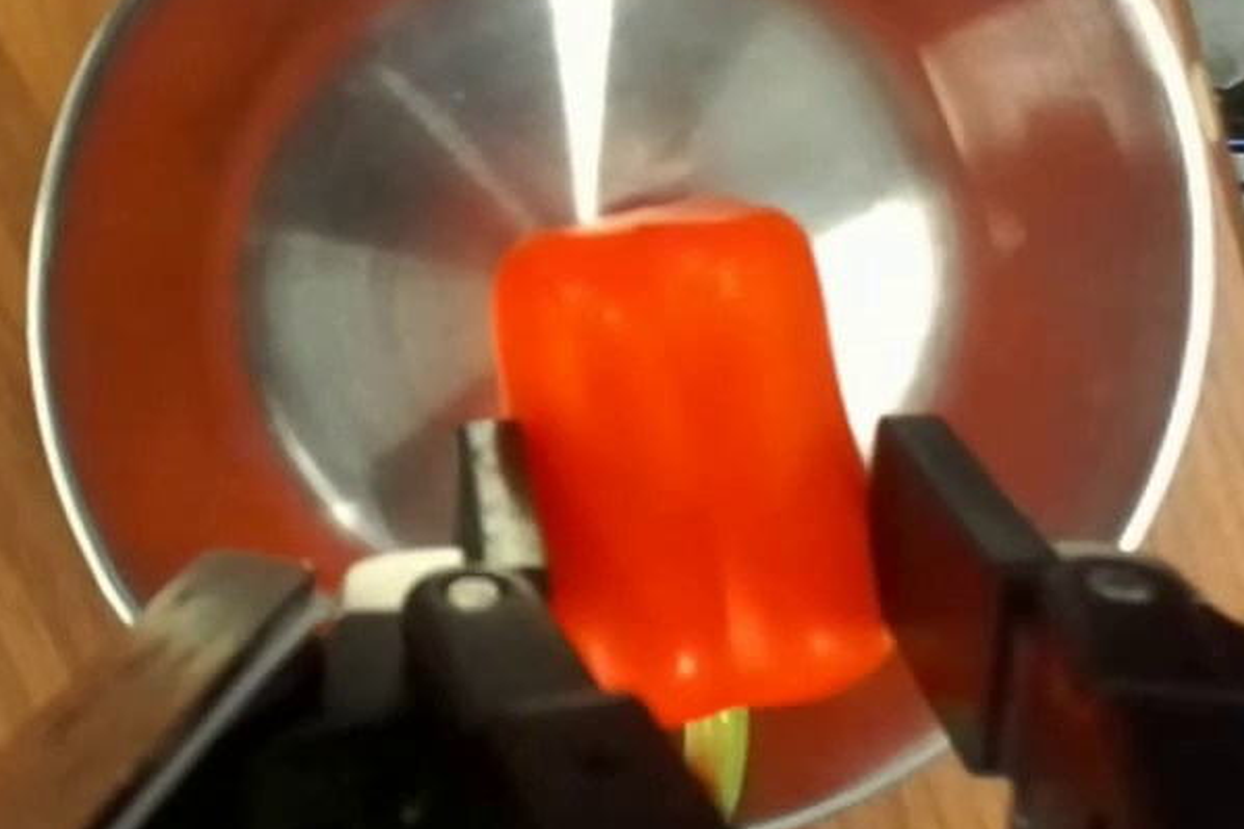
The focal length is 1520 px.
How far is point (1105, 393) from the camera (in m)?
0.187
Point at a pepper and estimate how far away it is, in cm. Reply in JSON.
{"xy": [665, 364], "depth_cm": 17.0}
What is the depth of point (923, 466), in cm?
15.6
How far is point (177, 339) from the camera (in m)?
0.195
